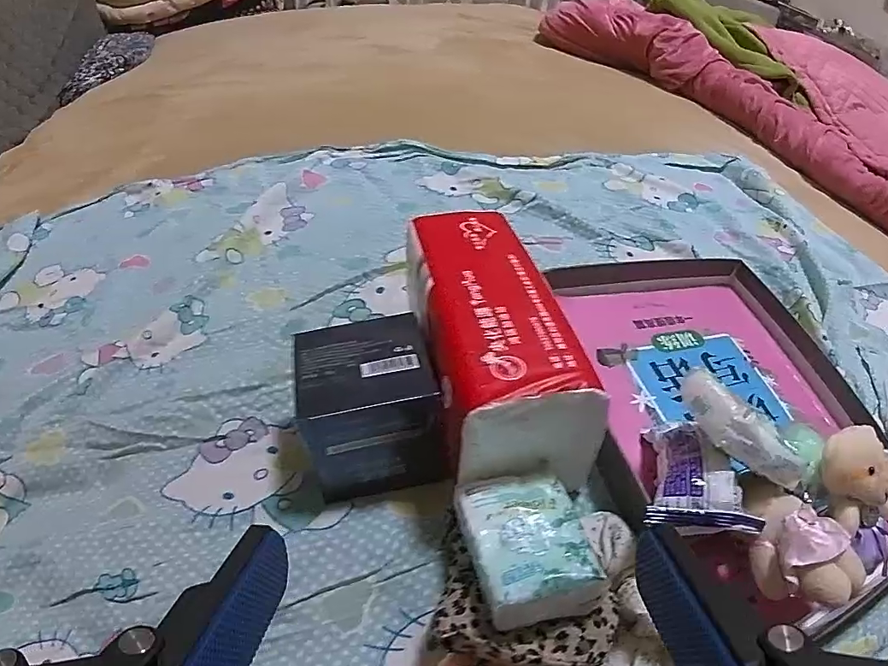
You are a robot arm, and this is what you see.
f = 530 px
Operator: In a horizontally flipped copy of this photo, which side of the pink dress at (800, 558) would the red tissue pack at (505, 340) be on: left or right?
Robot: right
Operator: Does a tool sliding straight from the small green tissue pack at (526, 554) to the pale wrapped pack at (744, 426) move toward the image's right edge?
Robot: yes
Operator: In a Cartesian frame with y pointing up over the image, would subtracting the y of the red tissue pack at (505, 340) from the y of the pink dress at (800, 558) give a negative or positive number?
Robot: negative
